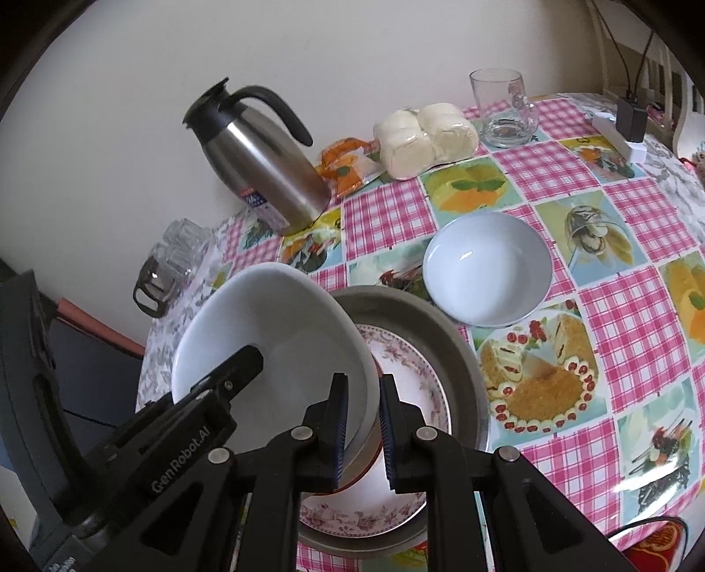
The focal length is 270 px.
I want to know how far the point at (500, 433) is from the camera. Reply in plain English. The point at (500, 433) is at a depth of 7.3 inches.
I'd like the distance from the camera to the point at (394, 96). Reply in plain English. From where the picture was taken, the point at (394, 96) is about 15.5 inches away.
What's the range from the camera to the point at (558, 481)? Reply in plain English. The point at (558, 481) has a depth from the camera of 5.6 inches.
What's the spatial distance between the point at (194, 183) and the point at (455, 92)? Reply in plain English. The distance separating the point at (194, 183) and the point at (455, 92) is roughly 24.1 inches.
